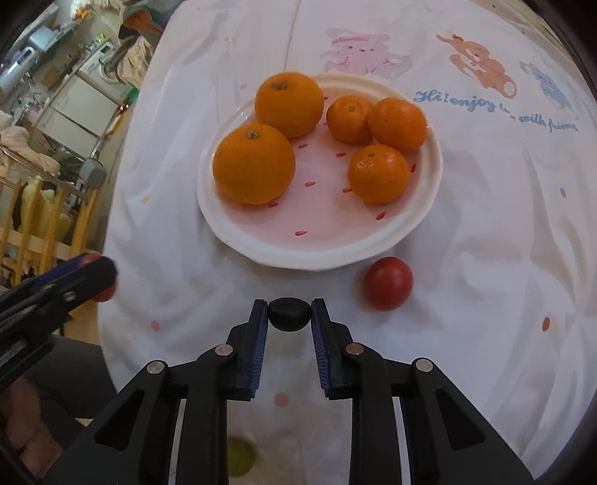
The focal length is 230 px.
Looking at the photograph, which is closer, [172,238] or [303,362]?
[303,362]

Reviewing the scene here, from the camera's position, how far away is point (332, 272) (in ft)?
0.499

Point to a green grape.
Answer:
(239, 461)

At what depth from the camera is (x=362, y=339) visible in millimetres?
134

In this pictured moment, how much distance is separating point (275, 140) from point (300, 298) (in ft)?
0.361

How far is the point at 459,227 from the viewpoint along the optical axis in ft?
0.418

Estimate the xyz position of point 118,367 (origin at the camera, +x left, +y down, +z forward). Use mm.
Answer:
(183, 127, 170)

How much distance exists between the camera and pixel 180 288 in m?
0.177

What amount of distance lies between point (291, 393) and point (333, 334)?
2.89 inches

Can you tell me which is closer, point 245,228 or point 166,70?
point 245,228

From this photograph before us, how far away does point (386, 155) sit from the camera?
13.0 cm

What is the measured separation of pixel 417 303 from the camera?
12.9cm

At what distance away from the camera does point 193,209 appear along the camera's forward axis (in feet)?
0.619

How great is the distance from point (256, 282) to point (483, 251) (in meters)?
0.167

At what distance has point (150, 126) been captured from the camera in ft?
0.729

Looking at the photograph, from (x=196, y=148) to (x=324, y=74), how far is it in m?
0.152

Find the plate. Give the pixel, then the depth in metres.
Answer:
(321,248), 0.145 metres

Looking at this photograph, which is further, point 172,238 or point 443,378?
point 172,238

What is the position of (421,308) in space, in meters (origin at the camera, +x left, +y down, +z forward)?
(-0.084, 0.039, 0.127)

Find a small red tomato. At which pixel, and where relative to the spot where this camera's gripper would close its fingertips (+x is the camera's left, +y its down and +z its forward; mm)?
(388,282), offset (-56, -17, -7)

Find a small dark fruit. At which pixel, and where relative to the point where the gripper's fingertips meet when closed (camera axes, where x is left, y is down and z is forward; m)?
(289, 313), offset (0.001, -0.003, -0.014)

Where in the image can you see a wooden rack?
[52,231]
